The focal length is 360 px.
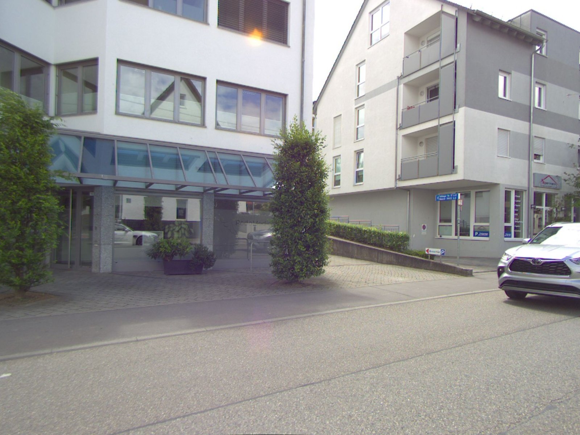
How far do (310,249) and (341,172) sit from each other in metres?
17.1

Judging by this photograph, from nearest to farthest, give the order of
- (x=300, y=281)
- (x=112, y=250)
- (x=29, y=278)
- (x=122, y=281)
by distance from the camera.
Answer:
(x=29, y=278)
(x=122, y=281)
(x=300, y=281)
(x=112, y=250)

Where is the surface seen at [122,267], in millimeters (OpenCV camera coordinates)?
(-4946, 1422, 10264)

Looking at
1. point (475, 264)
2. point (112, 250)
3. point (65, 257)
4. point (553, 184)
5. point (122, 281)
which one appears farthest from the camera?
point (553, 184)

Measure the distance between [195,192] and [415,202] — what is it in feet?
48.4

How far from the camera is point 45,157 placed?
641 centimetres

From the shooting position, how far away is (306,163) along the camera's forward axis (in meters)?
9.28

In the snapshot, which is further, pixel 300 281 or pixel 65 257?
pixel 65 257

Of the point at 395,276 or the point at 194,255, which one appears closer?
the point at 194,255

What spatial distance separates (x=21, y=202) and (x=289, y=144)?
230 inches

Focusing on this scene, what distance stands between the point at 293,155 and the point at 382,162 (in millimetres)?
14199

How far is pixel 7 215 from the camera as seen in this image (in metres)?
6.05

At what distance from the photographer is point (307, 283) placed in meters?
9.25

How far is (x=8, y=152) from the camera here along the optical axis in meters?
6.32

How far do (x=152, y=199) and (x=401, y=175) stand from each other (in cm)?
1467

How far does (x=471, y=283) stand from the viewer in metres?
9.99

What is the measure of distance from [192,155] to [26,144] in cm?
530

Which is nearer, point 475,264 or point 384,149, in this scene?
point 475,264

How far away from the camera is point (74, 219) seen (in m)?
10.2

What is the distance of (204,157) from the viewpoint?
37.9 feet

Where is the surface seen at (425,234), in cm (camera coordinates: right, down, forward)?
(813, 98, 2208)

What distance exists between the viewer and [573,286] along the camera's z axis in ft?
22.8

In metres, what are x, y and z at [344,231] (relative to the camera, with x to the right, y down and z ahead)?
(3.12, 0.79, 20.67)
